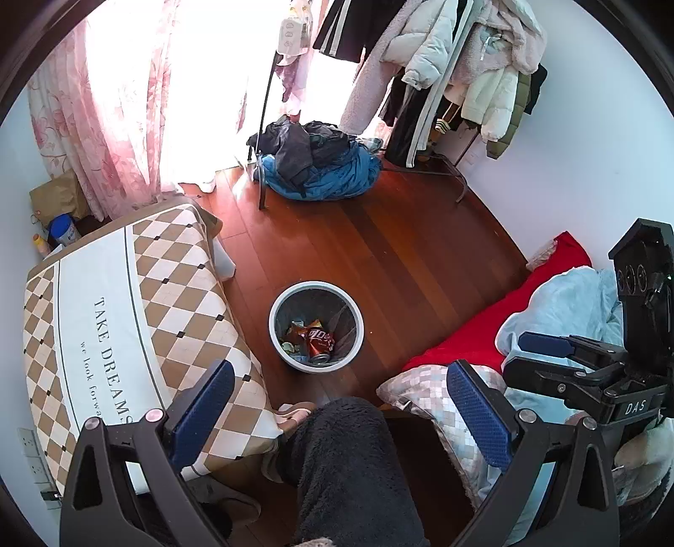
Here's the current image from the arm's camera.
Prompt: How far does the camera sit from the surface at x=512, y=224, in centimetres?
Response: 149.8

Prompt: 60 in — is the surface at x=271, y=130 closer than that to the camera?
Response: Yep.

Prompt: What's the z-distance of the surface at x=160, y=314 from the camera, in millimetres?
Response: 397

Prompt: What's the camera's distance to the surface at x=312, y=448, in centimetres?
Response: 35.0

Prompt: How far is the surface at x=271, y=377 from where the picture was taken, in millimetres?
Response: 811

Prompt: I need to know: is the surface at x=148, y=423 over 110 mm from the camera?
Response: Nope.

